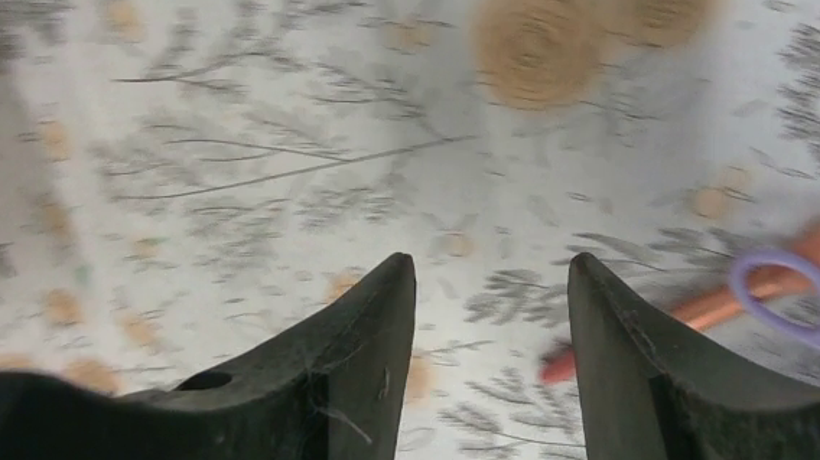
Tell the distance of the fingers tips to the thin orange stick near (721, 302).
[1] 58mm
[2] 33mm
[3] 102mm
3
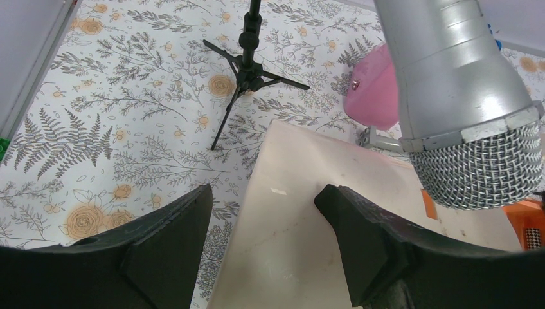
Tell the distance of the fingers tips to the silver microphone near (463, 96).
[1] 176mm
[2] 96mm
2
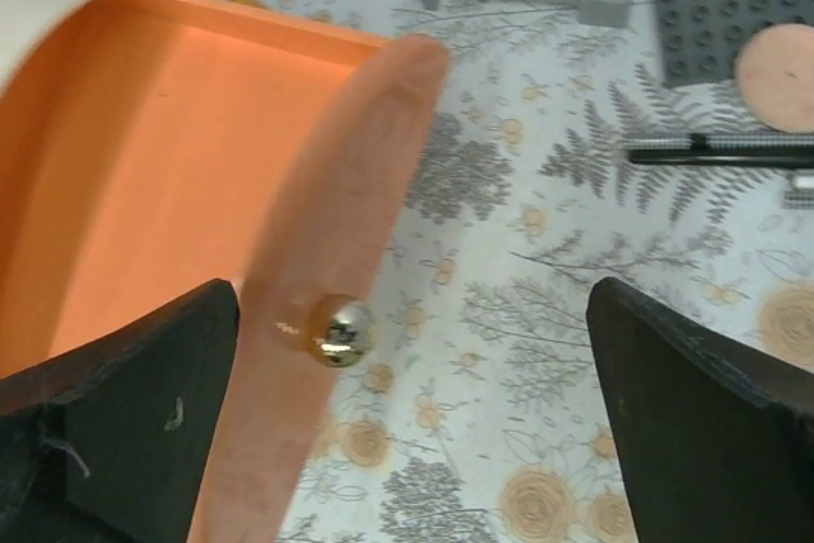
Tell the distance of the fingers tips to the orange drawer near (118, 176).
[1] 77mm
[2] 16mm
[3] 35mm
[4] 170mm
4
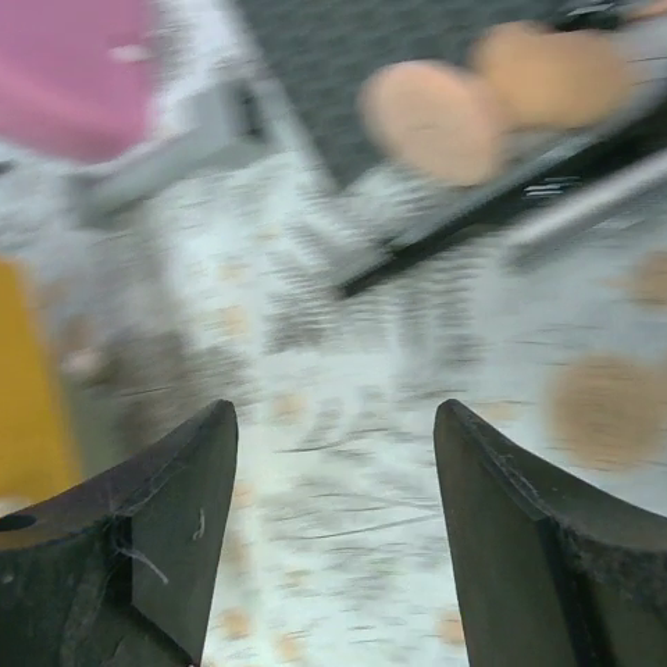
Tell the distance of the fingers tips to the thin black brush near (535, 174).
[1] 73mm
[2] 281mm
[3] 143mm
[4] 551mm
3
